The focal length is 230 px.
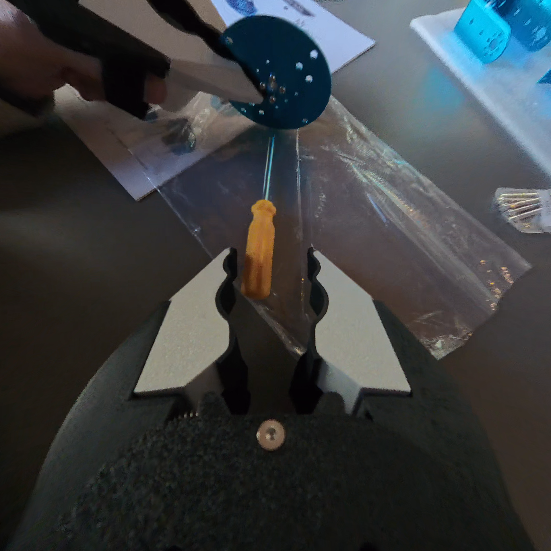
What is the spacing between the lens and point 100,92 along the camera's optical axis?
0.583ft

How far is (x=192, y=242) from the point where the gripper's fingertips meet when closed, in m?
0.060

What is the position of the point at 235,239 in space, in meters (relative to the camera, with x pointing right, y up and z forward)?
(-0.029, 0.026, 0.166)

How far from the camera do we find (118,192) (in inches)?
6.89

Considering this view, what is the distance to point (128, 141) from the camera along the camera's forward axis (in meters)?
0.190

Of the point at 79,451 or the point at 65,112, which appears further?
the point at 65,112

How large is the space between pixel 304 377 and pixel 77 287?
15.7cm

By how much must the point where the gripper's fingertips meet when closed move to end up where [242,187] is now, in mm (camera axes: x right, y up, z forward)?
(-25, 53, 28)

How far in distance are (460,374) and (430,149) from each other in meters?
0.180

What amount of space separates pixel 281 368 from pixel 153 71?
0.189m

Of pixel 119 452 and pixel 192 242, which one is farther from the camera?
pixel 192 242

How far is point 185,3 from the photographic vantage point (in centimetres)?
13.2

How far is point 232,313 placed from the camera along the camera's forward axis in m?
0.150

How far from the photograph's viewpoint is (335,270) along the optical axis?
0.367 ft

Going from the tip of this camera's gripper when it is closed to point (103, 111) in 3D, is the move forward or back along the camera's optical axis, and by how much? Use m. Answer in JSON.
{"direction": "forward", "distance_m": 0.047}

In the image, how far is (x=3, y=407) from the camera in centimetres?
12.9

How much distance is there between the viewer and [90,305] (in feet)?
0.486

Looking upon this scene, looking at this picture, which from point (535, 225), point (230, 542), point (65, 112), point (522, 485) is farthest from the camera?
point (65, 112)

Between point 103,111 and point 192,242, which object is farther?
point 103,111

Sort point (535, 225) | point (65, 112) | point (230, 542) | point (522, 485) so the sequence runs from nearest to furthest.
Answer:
point (230, 542), point (522, 485), point (535, 225), point (65, 112)

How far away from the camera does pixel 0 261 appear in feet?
0.509

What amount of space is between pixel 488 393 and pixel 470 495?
0.135 metres

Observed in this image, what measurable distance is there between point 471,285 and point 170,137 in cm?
25.7

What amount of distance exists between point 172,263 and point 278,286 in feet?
0.246

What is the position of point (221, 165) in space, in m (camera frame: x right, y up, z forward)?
(-0.043, 0.088, 0.186)

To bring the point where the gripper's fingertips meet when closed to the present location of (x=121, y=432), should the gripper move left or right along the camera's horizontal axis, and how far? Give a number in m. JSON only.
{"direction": "left", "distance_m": 0.035}

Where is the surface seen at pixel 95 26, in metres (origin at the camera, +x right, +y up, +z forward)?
(-0.087, 0.120, 0.112)
